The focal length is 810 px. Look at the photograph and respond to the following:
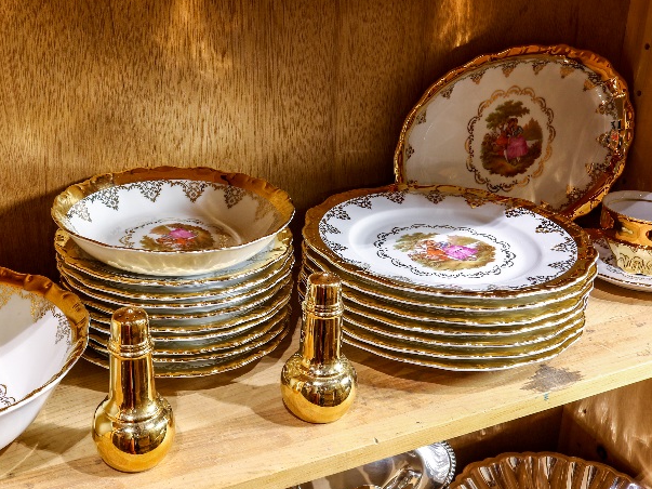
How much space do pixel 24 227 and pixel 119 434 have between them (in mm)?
313

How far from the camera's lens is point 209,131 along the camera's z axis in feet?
2.83

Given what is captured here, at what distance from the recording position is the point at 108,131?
0.81m

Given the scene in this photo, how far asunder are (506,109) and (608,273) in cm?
23

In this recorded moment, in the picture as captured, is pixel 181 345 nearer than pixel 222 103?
Yes

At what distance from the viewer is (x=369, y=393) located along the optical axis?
72cm

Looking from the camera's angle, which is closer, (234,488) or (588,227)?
(234,488)

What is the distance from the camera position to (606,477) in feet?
3.99

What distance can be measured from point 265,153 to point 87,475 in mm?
429

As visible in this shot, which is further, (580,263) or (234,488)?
(580,263)

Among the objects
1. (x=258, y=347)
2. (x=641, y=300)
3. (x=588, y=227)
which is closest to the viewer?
(x=258, y=347)

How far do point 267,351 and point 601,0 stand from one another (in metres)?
0.64

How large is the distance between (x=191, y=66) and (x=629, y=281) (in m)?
0.53

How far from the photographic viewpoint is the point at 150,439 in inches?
23.3

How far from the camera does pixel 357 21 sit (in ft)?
2.94

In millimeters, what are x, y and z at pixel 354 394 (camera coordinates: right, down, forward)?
(23, 125, 677)

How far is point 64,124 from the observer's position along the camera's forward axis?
0.78 m

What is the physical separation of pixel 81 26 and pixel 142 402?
382 mm

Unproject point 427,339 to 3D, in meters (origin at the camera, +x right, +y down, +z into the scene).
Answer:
(0.09, 0.08, 0.72)

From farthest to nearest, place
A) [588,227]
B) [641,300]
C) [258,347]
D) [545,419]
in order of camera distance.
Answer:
[545,419] → [588,227] → [641,300] → [258,347]

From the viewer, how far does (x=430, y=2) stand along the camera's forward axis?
932 mm

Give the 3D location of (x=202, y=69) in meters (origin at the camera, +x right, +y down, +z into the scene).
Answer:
(-0.13, -0.18, 0.83)

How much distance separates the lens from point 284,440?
0.65m
